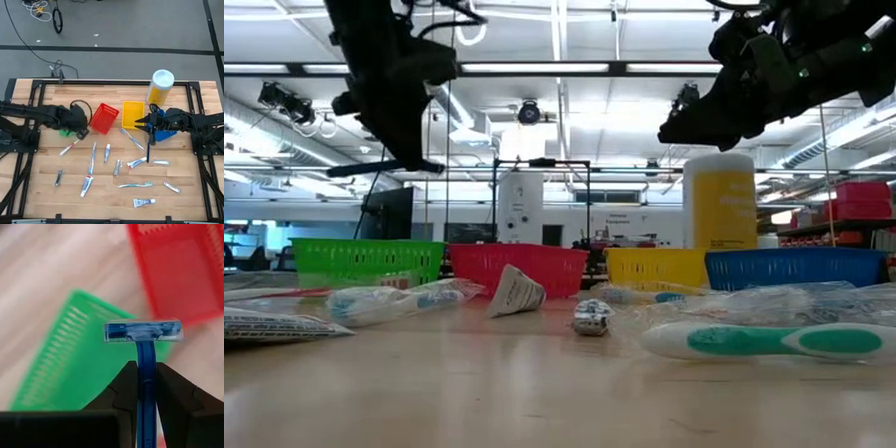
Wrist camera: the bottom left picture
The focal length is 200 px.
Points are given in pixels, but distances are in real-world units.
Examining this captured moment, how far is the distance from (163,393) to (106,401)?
27 mm

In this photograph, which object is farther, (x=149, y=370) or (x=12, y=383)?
(x=12, y=383)

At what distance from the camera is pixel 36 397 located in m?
0.226

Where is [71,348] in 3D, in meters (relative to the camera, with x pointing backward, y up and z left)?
(-0.239, -0.014, 0.046)

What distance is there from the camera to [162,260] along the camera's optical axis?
249 mm

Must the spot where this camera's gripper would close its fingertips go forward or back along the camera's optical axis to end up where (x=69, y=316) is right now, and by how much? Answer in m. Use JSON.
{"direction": "forward", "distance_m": 0.103}

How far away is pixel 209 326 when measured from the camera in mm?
232

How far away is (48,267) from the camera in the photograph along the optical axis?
0.279 meters

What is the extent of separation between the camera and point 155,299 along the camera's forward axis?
9.50 inches

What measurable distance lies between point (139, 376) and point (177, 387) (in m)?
0.022

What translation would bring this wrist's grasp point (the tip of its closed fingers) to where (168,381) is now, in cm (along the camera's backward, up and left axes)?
(2.9, 0.2, -0.3)

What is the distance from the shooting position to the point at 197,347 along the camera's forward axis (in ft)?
0.759

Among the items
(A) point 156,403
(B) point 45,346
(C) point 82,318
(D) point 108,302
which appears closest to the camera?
(A) point 156,403

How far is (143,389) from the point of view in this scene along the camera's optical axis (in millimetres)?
90

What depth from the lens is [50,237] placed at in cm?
28.5

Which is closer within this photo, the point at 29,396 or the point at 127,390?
the point at 127,390

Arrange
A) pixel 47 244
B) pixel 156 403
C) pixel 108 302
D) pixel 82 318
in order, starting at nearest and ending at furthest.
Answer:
1. pixel 156 403
2. pixel 82 318
3. pixel 108 302
4. pixel 47 244

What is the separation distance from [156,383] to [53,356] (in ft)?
0.500

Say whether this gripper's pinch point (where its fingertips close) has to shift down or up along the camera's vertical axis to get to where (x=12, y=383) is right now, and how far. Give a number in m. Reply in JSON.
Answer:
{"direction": "down", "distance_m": 0.041}

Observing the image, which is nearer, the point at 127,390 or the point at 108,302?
the point at 127,390

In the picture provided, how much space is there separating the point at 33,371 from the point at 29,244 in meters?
0.185

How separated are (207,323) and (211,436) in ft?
0.705

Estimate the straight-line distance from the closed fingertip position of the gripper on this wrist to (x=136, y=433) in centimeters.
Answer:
3.2

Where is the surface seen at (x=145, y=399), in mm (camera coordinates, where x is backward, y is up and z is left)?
(-89, -28, -15)

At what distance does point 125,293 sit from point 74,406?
6.03 inches

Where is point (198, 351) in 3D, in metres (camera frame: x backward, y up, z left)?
(-0.231, -0.019, -0.103)

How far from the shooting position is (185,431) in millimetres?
59
